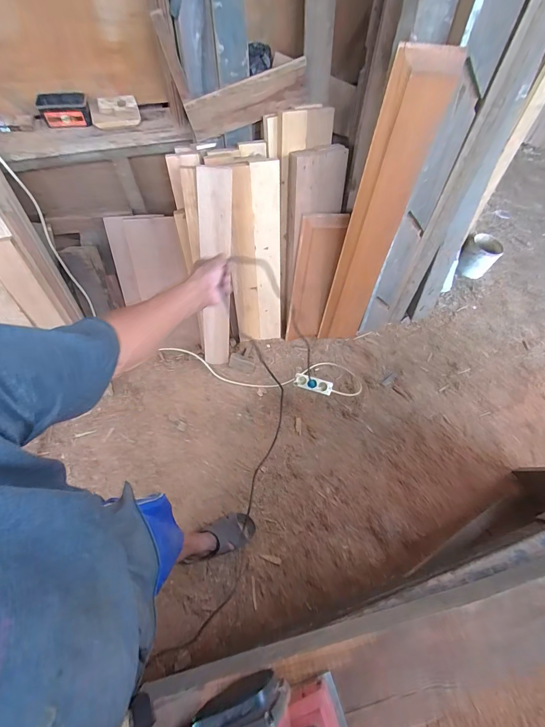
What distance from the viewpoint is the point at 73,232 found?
120.7cm

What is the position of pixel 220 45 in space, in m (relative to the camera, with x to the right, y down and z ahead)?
(-0.151, -0.920, 0.922)

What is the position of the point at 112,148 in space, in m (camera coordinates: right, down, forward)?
(-0.513, -0.689, 1.019)

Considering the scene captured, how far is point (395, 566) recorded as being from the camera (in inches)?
43.93

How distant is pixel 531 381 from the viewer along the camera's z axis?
4.986ft

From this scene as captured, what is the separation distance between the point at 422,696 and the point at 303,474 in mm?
834

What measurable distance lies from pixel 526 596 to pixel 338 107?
1.482m

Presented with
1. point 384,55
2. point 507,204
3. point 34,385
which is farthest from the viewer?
point 507,204

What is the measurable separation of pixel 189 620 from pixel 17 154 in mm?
1545

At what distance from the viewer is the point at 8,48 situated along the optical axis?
0.824m

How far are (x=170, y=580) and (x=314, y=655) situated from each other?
79.2 cm

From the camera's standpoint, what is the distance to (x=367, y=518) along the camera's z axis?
1.204m

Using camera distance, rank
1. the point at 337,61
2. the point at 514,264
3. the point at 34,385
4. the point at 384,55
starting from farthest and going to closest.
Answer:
the point at 514,264 → the point at 337,61 → the point at 384,55 → the point at 34,385

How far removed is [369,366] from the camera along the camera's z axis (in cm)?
151.9

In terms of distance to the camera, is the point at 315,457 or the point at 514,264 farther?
the point at 514,264

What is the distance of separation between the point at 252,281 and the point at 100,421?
2.727ft

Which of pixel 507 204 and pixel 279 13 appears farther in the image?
pixel 507 204

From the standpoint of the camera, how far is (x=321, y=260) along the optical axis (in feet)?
4.245

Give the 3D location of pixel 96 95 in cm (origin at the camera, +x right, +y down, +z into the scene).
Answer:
(-55.2, -84.2, 99.9)

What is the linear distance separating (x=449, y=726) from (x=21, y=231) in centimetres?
165.7

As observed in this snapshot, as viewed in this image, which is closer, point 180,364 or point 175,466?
point 175,466

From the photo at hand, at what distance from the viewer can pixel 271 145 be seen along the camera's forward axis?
1064mm

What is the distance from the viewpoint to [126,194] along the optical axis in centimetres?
124.5
